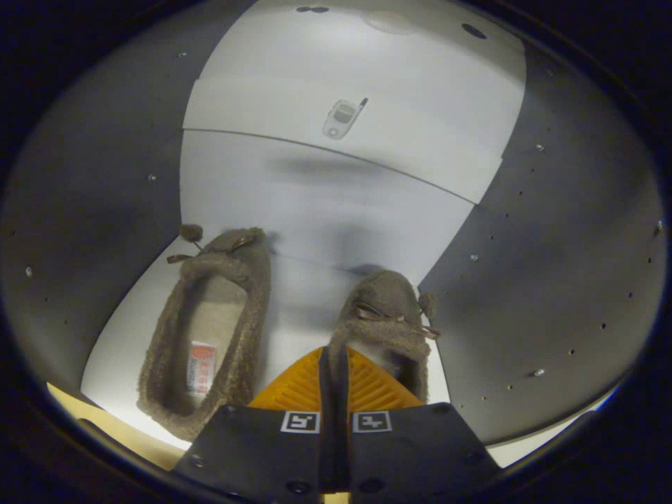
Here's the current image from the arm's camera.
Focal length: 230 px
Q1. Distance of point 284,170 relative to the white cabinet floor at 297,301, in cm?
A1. 15.3

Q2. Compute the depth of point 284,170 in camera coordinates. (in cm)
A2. 21.2

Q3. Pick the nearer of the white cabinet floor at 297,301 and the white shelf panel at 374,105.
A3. white shelf panel

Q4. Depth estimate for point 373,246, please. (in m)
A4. 0.271

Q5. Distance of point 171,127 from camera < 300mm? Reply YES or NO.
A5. YES.

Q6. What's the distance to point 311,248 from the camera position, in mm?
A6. 276

